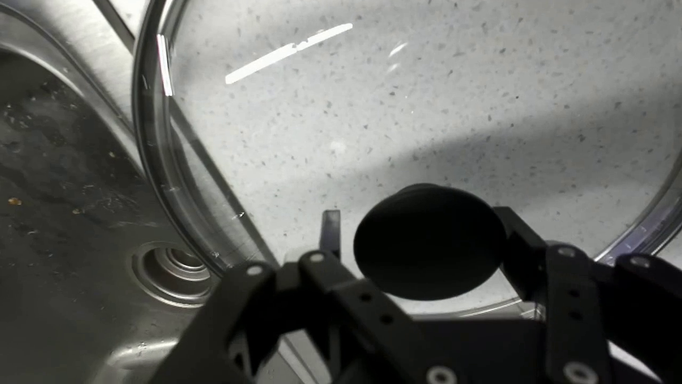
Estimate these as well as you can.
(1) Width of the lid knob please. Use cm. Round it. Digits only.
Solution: 6
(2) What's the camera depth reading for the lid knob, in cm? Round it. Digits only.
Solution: 15
